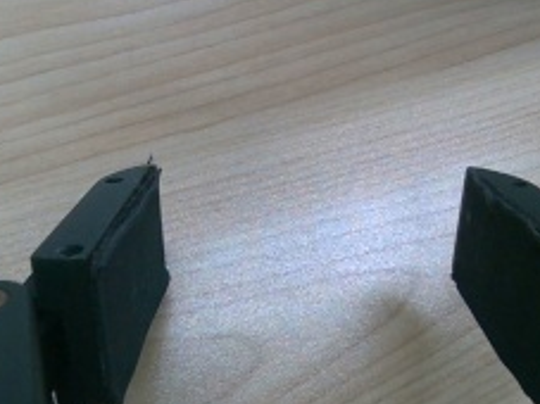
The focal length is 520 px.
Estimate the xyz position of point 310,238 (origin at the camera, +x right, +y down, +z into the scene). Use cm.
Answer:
(0.9, 0.9, 12.0)

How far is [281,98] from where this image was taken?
14.0 centimetres

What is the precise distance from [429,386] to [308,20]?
108 millimetres

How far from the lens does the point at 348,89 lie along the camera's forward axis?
144 millimetres

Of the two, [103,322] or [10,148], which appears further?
[10,148]

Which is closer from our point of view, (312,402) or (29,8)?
(312,402)

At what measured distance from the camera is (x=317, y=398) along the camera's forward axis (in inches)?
4.02

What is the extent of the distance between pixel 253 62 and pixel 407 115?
45mm

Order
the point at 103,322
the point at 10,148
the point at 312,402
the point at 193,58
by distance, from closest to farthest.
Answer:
1. the point at 103,322
2. the point at 312,402
3. the point at 10,148
4. the point at 193,58

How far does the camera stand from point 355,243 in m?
0.12

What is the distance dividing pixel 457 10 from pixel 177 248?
4.77 inches

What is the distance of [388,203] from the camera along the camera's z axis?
5.01 inches

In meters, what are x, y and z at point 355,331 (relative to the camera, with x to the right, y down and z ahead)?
(0.018, 0.028, 0.110)

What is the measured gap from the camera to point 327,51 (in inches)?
5.94

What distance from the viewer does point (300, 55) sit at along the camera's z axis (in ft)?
0.49

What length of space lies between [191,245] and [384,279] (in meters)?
0.04

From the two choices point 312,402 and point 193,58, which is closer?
point 312,402

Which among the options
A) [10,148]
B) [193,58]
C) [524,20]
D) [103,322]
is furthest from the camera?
[524,20]

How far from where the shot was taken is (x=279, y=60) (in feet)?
0.48

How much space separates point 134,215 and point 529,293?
62 mm

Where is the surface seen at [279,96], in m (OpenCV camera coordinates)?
(0.003, -0.028, 0.140)

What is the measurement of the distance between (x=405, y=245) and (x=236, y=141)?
0.160ft

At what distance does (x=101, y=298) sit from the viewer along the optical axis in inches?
2.73
